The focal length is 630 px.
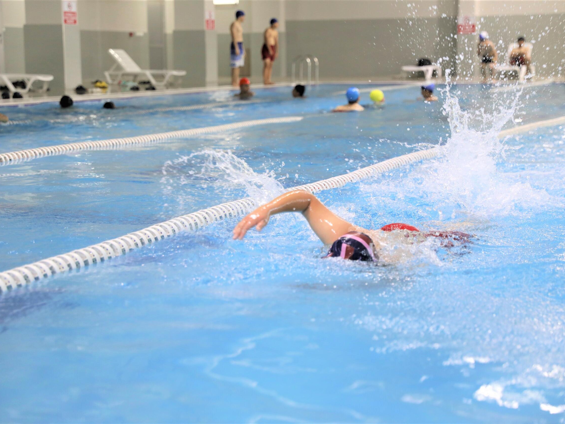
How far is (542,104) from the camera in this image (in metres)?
12.0

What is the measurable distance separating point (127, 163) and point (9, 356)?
4.23 metres

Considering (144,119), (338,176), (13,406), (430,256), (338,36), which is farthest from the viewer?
(338,36)

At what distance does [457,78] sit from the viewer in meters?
19.8

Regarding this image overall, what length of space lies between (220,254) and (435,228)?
128 cm

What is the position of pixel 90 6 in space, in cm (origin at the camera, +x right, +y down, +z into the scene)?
(-523, -558, 1720)

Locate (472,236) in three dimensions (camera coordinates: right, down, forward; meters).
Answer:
(1.09, 0.14, 3.65)

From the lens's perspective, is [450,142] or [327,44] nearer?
[450,142]

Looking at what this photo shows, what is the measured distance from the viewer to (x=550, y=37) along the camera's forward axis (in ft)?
62.9

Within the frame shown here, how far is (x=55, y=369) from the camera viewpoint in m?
2.29

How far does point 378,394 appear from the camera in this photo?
2160 millimetres

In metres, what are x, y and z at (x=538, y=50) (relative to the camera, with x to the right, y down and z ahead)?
(7.74, -4.87, 19.19)

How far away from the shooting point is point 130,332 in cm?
259

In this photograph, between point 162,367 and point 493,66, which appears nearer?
point 162,367

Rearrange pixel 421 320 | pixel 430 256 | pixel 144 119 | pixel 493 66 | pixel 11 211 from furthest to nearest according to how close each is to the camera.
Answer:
pixel 493 66, pixel 144 119, pixel 11 211, pixel 430 256, pixel 421 320

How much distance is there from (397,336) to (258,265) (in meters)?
1.03

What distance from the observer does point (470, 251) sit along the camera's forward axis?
3499 millimetres

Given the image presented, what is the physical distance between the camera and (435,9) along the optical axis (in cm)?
1966

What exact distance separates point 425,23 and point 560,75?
4.49m

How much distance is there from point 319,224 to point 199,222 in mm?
1161

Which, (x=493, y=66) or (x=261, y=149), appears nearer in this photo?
(x=261, y=149)

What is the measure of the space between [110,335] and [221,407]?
695 millimetres

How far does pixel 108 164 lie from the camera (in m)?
6.39
